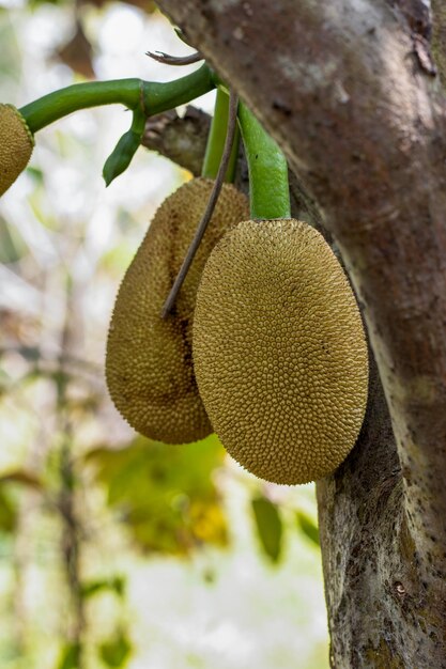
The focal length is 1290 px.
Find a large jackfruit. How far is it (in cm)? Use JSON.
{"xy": [157, 339], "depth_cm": 166.5}
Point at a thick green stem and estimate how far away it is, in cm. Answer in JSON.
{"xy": [118, 95], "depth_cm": 160.8}
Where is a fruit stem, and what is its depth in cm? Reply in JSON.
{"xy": [209, 206], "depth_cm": 153.3}
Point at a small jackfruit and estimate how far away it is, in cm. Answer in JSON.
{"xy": [279, 352], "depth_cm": 142.2}
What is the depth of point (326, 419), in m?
1.429
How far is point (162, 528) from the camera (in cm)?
280.2
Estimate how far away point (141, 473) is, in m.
2.422
